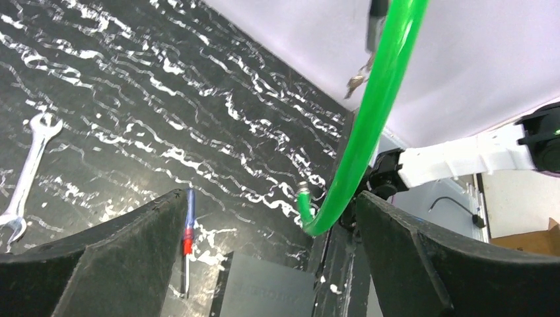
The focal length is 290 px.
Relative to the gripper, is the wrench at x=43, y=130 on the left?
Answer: yes
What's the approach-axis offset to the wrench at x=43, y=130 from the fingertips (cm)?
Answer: Around 21.0 cm to go.
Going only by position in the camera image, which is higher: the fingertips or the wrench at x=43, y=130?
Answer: The wrench at x=43, y=130 is higher in the camera image.
